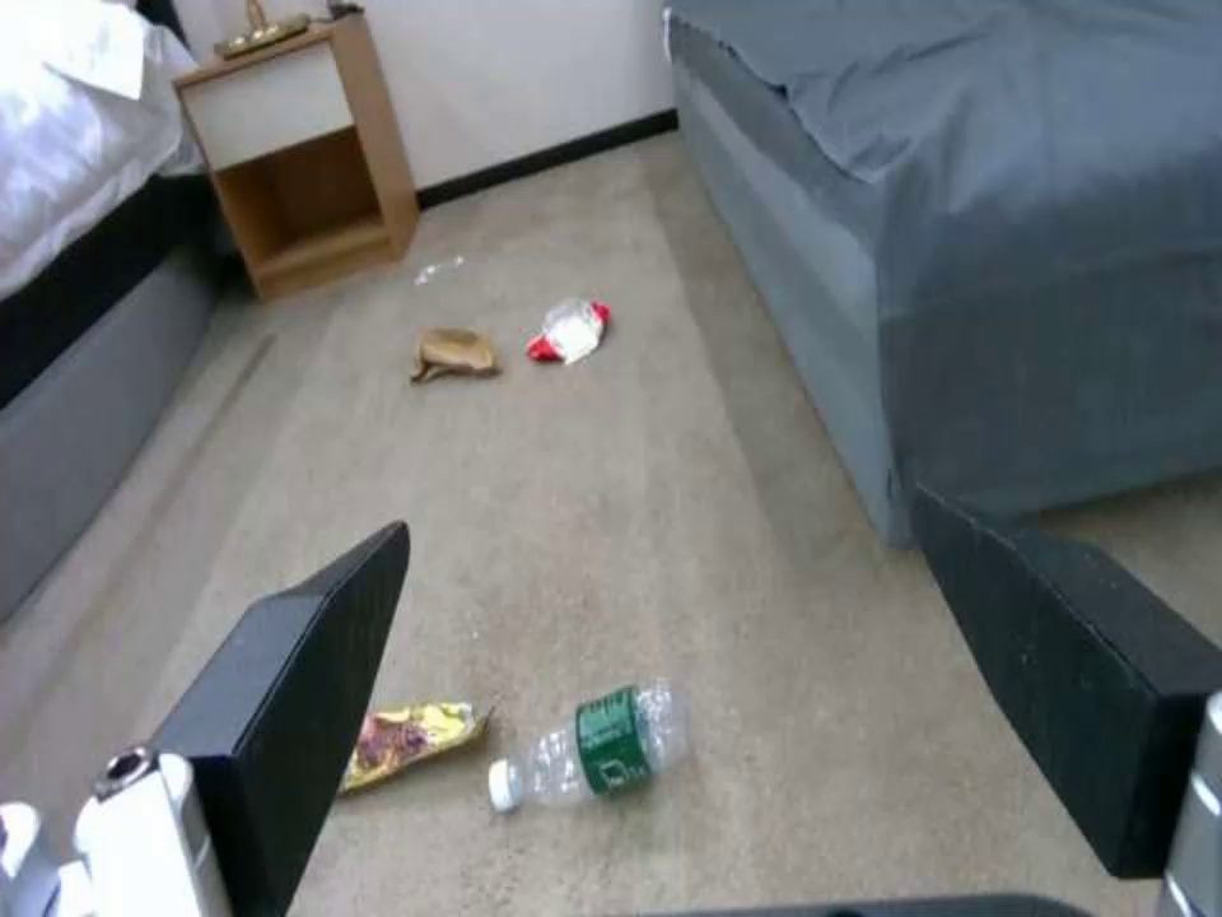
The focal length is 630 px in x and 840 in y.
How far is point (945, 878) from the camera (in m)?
0.46
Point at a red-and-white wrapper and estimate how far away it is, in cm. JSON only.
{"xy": [569, 331], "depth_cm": 111.2}
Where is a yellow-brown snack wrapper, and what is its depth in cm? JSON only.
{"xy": [407, 739], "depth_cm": 63.2}
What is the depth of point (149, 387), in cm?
131.1
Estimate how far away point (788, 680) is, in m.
0.59
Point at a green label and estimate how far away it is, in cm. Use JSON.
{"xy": [592, 746], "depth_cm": 52.4}
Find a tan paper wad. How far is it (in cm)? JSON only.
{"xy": [453, 352], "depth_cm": 113.3}
